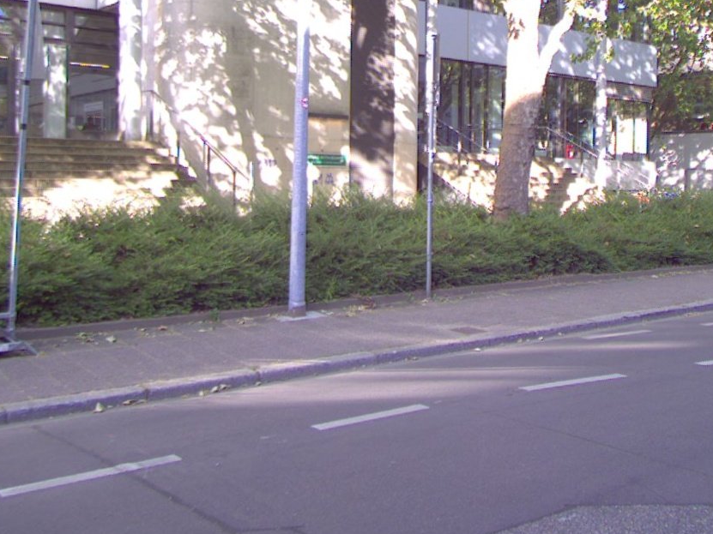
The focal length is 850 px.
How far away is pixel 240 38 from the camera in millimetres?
17880

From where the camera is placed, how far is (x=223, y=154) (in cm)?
1801

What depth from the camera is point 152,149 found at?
17.4 metres

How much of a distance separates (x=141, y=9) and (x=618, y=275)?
11054 mm

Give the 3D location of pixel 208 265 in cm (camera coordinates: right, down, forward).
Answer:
(-157, -3, 926)

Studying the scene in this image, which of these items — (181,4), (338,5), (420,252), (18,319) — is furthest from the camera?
(338,5)

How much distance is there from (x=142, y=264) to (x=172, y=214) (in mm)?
1409

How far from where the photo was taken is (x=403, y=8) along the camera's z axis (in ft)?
66.8

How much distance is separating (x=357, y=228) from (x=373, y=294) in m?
1.26

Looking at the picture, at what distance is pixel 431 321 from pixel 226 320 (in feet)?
7.05

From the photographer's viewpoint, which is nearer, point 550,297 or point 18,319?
point 18,319

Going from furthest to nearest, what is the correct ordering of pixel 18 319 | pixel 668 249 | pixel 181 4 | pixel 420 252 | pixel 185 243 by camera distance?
pixel 181 4 → pixel 668 249 → pixel 420 252 → pixel 185 243 → pixel 18 319

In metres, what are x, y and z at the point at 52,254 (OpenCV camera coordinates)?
(-2.93, -0.13, 8.47)

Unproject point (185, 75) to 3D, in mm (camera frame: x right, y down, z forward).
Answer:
(-3571, -3868, 17829)

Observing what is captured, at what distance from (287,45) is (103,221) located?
9.99m

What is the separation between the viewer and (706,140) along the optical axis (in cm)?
4289

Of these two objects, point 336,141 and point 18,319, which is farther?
point 336,141

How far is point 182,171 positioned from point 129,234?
765 cm

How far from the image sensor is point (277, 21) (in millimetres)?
18355

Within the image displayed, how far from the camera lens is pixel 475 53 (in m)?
28.5

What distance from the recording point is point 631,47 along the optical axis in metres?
33.6

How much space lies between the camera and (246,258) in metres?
9.87

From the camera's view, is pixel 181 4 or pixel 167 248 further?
pixel 181 4
